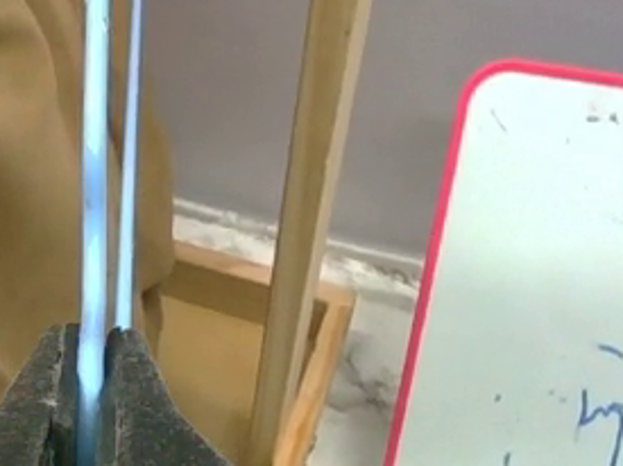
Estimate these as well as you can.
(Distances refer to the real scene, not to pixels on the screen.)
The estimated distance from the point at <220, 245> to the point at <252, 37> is 7 inches.
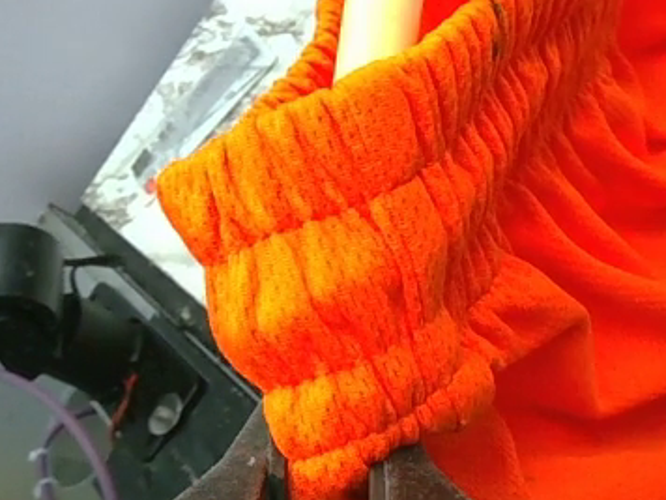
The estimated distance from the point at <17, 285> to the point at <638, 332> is 16 inches.
